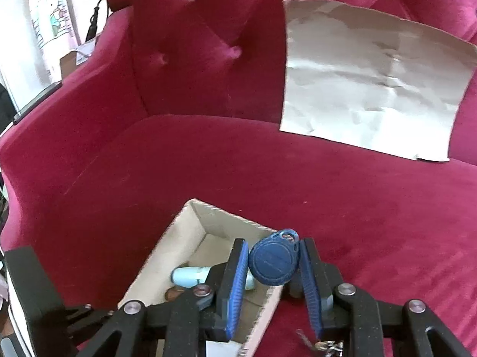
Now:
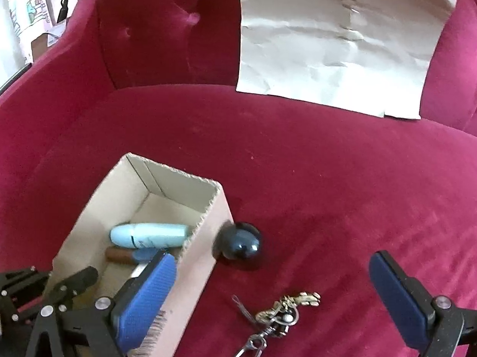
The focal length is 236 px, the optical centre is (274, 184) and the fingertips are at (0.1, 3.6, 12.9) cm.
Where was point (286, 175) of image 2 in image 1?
[332, 218]
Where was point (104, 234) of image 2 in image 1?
[165, 275]
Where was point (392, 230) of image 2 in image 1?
[424, 267]
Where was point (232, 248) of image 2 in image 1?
[298, 288]
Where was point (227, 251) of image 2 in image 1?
[293, 290]
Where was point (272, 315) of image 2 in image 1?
[331, 344]
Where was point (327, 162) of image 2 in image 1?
[370, 206]
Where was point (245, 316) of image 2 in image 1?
[307, 345]
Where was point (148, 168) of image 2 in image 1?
[214, 215]
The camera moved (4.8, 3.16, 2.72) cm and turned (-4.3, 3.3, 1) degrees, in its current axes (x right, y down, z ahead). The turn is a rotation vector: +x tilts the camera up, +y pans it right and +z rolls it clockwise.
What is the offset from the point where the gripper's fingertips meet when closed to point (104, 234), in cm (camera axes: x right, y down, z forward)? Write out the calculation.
In image 1: (165, 275)
Lens distortion: too large to triangulate
Depth by eye ~ 19.2 cm
Right of the camera ~ -17.5 cm
Down from the camera ~ 5.1 cm
From the fingertips = (right, down, depth) - fingertips = (-17.5, 5.1, 19.2) - (0.1, 3.6, 12.9) = (-17.6, 1.5, 6.3) cm
Between the fingers? no
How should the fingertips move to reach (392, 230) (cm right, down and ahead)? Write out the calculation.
In image 1: (424, 267)
Lens distortion: too large to triangulate
Depth by eye ~ 22.0 cm
Right of the camera ~ 12.2 cm
Down from the camera ~ 4.7 cm
From the fingertips = (right, down, depth) - fingertips = (12.2, 4.7, 22.0) - (0.1, 3.6, 12.9) = (12.1, 1.1, 9.1) cm
Between the fingers? no
